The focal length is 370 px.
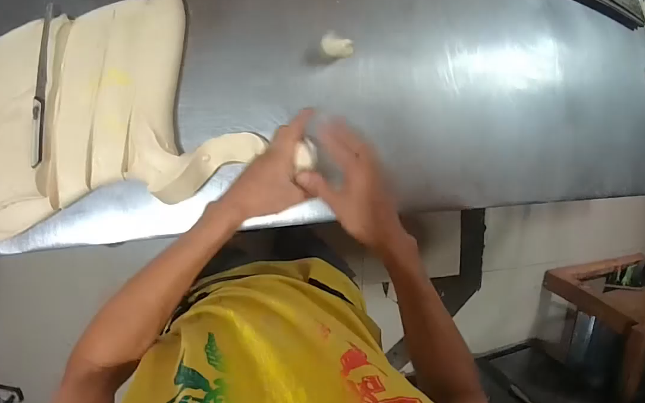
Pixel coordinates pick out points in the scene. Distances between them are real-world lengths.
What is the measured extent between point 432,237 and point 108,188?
131.0 cm

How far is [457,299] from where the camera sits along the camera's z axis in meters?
1.628

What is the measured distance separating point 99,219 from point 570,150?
97.9 cm

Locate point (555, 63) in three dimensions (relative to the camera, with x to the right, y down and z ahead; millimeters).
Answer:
(574, -337, 696)

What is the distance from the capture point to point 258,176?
1.350 feet

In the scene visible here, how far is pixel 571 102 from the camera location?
2.314 ft

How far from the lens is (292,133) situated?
0.441 meters

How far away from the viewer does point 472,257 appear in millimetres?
1624

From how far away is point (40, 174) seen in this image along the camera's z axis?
445mm

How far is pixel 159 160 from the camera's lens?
1.604 feet

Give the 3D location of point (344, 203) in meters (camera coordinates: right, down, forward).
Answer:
(0.025, 0.002, 0.414)

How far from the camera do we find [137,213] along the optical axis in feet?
1.726

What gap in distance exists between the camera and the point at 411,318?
407 mm

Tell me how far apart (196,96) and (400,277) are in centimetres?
40.2

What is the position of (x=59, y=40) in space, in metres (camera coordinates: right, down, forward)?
(-0.429, -0.297, 0.460)
